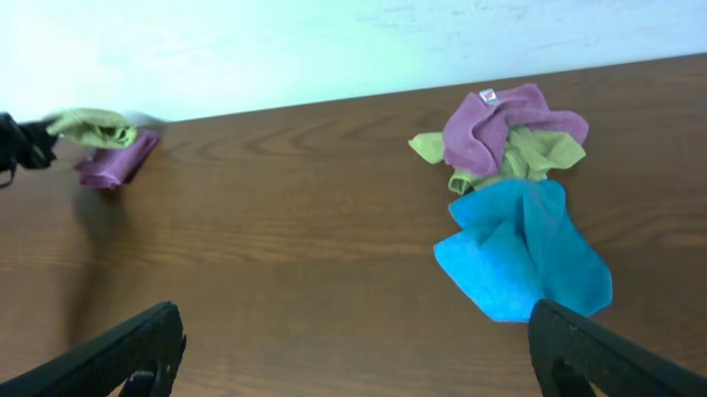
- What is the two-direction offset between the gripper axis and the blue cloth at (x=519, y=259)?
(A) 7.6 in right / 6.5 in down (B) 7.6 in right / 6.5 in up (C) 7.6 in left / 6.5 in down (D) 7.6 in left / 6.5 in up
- A
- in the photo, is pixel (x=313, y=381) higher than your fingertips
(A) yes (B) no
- B
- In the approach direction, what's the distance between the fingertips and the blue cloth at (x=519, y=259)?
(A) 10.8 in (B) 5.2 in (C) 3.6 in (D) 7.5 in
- A
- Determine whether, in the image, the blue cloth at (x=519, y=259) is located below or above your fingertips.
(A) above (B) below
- A
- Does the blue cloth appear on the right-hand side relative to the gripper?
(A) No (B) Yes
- B
